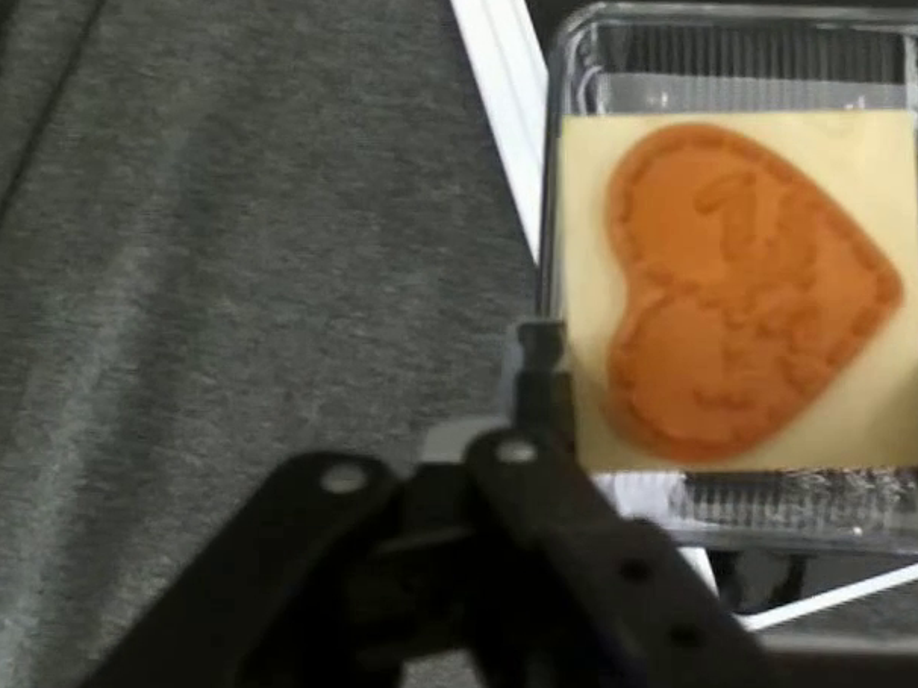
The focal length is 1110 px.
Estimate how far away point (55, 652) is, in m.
0.292
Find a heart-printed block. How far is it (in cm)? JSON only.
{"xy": [762, 281], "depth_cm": 16.0}
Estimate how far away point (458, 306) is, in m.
0.299
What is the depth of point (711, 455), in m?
0.159
